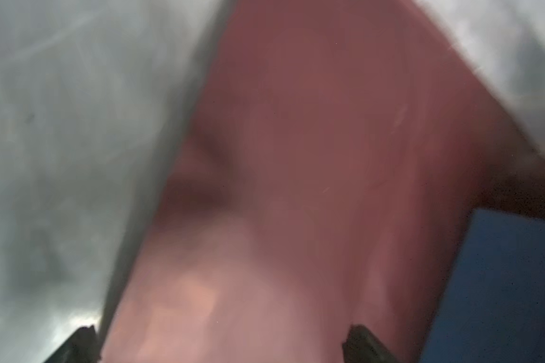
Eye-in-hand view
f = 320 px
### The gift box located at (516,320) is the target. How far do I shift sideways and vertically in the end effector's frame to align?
The gripper should go 159 mm to the right and 61 mm down.

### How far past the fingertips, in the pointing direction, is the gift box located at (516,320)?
55 mm more.

